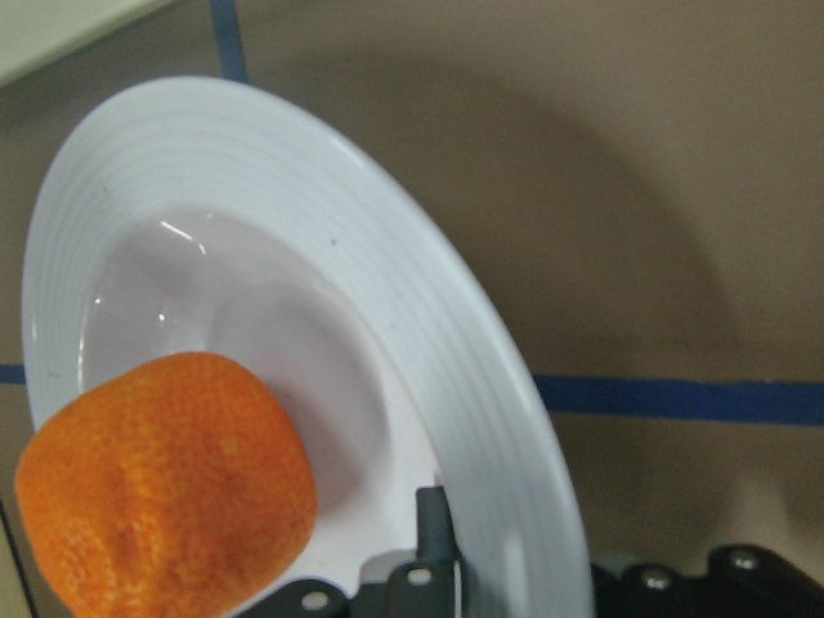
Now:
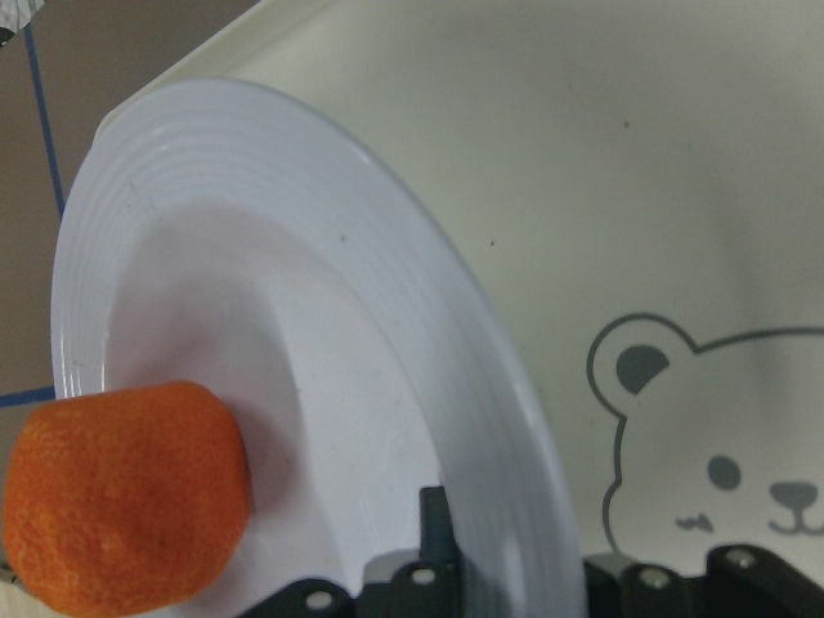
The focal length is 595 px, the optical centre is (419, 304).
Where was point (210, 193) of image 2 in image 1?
moved
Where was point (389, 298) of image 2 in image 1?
moved
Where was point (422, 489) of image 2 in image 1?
moved
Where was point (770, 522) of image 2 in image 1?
out of view
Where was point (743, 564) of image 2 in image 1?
on the gripper
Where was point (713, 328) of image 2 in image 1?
out of view
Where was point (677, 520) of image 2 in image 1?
out of view
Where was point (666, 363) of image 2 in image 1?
out of view
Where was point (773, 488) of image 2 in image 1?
out of view
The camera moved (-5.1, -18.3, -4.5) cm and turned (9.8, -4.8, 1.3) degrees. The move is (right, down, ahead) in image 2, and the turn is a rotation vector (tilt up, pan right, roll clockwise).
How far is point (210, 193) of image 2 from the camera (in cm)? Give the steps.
Match in image 1: it moved, so can't triangulate
Depth: about 14.1 cm
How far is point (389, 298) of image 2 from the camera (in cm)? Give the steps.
Match in image 1: it moved, so can't triangulate
Depth: about 11.2 cm
